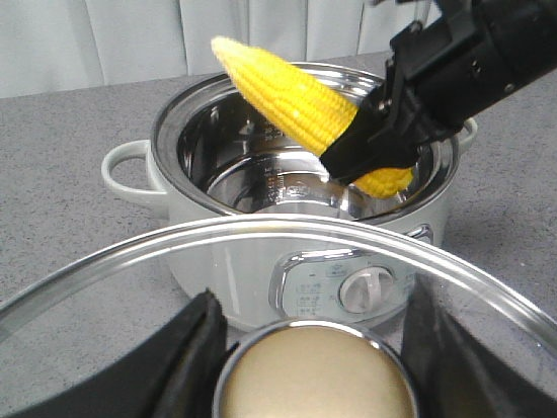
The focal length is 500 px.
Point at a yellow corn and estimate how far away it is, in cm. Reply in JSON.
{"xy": [305, 108], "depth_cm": 35.2}
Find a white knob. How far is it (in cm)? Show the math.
Pixel: (366, 288)
Edges: (339, 290), (391, 290)
Apparent size = 391 − 339 = 52 px
Actual size ≈ 3.5 cm
Depth = focal length × actual size / apparent size = 500 × 3.5 / 52 = 33.7 cm
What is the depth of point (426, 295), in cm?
11.7
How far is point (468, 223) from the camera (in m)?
0.523
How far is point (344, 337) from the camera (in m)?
0.102
